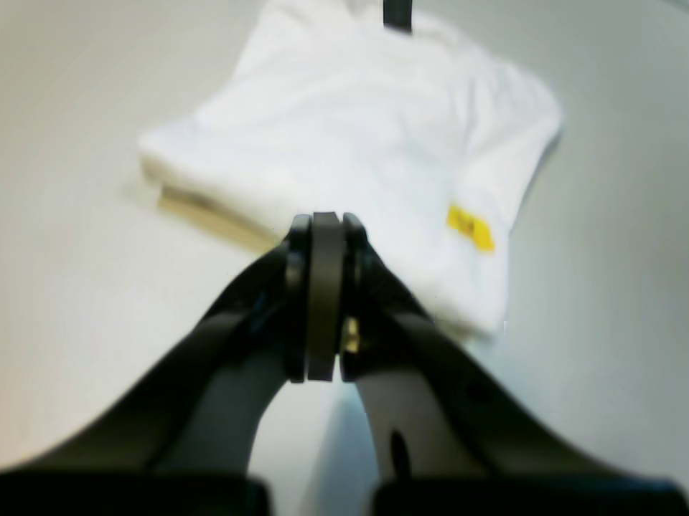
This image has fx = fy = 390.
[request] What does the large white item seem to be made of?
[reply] Fabric
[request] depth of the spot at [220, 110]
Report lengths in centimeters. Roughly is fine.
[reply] 24 cm
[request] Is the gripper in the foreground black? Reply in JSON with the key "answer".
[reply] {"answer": "yes"}
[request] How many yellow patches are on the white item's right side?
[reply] One
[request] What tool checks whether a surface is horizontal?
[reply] A spirit level
